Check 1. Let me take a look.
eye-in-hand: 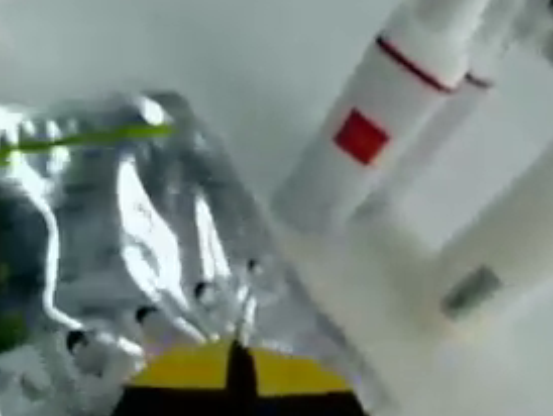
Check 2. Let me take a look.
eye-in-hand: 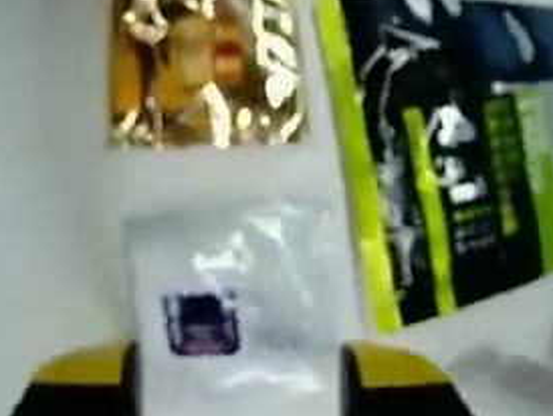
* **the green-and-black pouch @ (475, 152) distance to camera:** 0.147 meters.
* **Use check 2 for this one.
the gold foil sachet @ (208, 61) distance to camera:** 0.133 meters.
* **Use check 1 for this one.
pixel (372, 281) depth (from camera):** 0.177 meters.
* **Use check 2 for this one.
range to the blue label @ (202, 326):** 0.131 meters.
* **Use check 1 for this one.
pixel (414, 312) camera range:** 0.176 meters.
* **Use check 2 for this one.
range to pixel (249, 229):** 0.135 meters.
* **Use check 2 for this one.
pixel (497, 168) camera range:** 0.149 meters.
